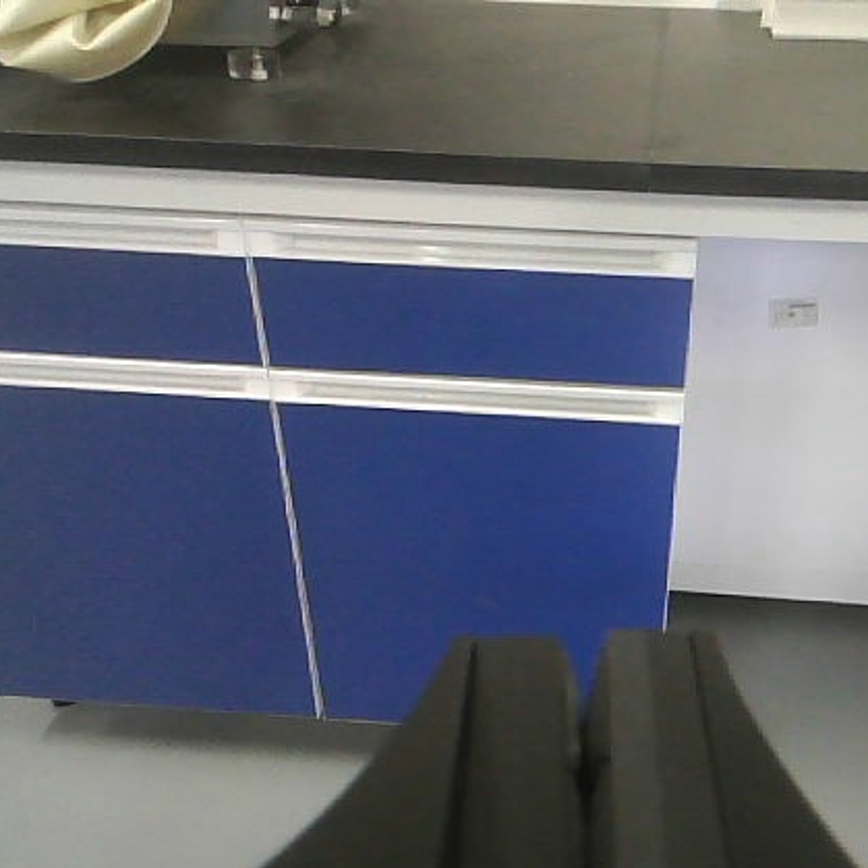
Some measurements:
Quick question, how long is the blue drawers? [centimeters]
37.9
